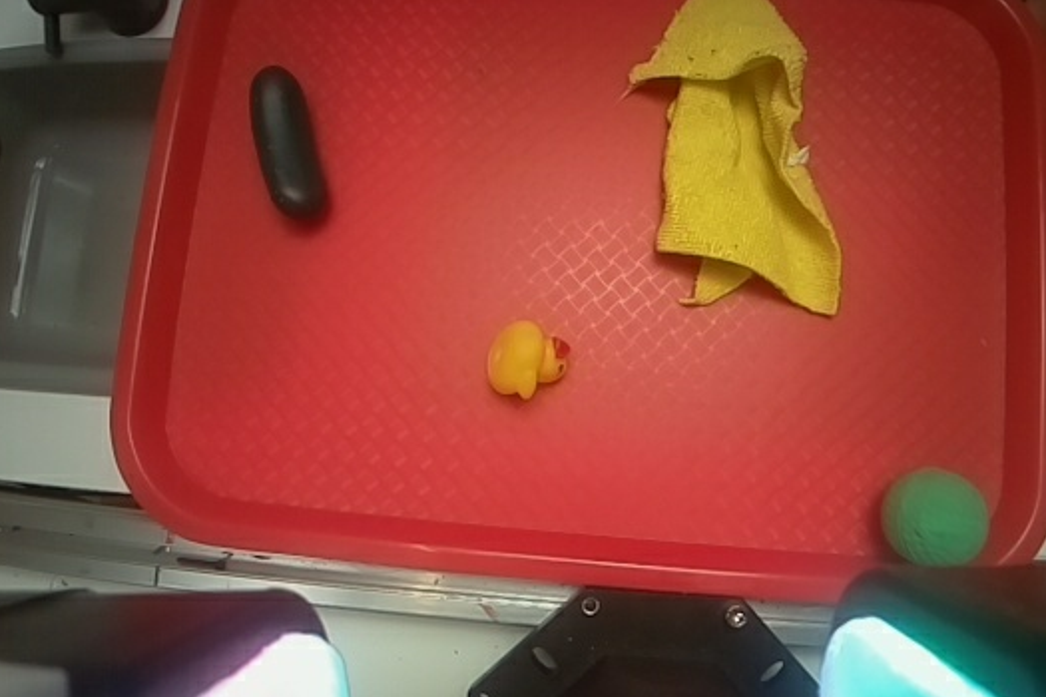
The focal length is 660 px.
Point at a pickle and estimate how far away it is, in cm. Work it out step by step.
Pixel: (287, 140)
Opposite edges: (268, 69), (304, 222)
Apparent span = sqrt((304 - 268)**2 + (222 - 69)**2) = 157 px
Real span ~ 7.3 cm
Depth = focal length * real span / apparent span = 660 * 7.3 / 157 = 30.7 cm
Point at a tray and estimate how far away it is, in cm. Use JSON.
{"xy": [558, 550], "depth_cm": 28.8}
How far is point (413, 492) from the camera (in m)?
0.30
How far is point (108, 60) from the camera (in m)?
0.32
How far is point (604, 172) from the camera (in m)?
0.31
